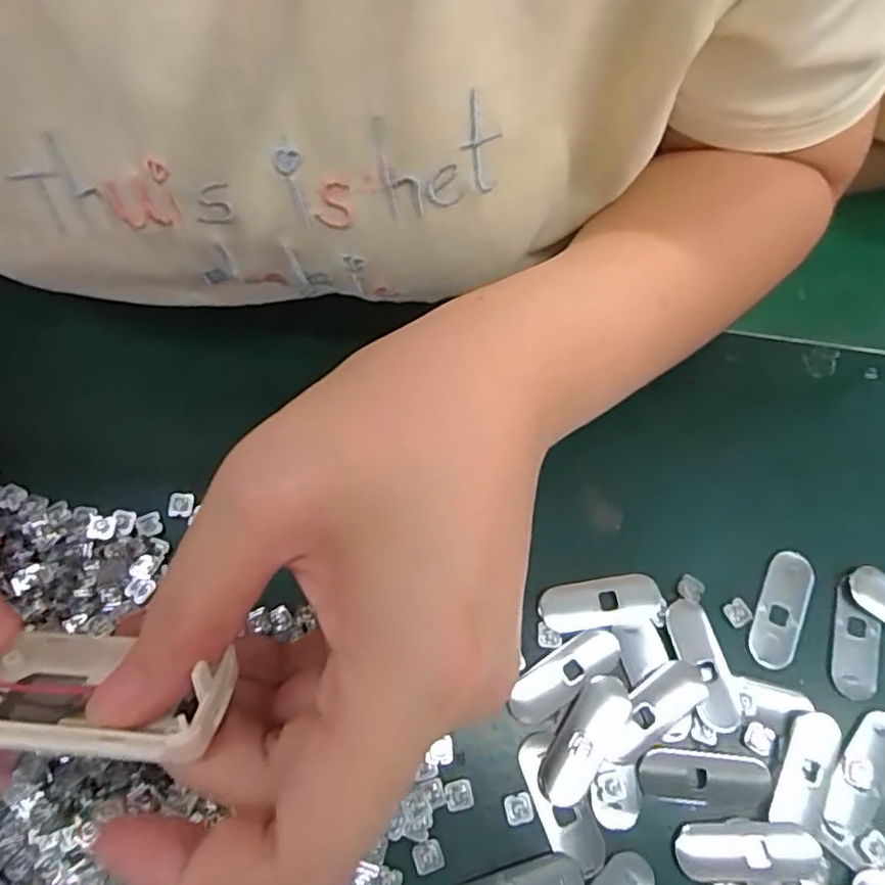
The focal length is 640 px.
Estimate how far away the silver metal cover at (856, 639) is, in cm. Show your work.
Endpoints: (846, 578), (836, 690)
Physical span ≈ 4.7 cm
Span in the image = sqrt((846 - 836)^2 + (690 - 578)^2) = 112 px
Depth = focal length * physical span / span in the image = 640 * 4.7 / 112 = 26.9 cm
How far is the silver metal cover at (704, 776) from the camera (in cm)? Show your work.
Endpoints: (638, 771), (772, 787)
Physical span ≈ 5.2 cm
Span in the image = sqrt((772 - 638)^2 + (787 - 771)^2) = 135 px
Depth = focal length * physical span / span in the image = 640 * 5.2 / 135 = 24.7 cm
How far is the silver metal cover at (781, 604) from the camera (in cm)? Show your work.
Endpoints: (797, 552), (765, 668)
Physical span ≈ 5.1 cm
Span in the image = sqrt((797 - 765)^2 + (668 - 552)^2) = 120 px
Depth = focal length * physical span / span in the image = 640 * 5.1 / 120 = 27.2 cm
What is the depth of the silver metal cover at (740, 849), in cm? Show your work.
Endpoints: (674, 853), (823, 853)
Physical span ≈ 5.5 cm
Span in the image = 823 - 674 = 149 px
Depth = focal length * physical span / span in the image = 640 * 5.5 / 149 = 23.6 cm
